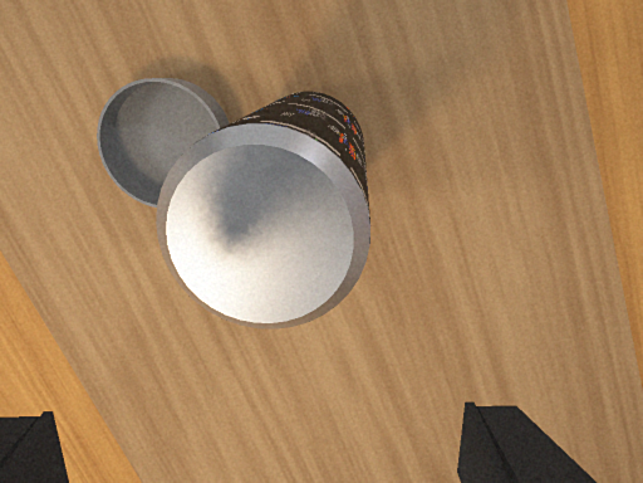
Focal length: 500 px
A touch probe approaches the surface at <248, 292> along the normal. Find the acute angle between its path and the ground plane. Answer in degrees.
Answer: 90°
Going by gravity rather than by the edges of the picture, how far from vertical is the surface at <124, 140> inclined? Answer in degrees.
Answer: 90°
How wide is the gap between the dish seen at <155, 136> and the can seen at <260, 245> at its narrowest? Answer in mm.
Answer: 11 millimeters
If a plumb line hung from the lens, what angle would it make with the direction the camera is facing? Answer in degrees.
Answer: 20°
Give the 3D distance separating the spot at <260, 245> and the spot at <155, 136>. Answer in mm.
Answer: 150 millimeters
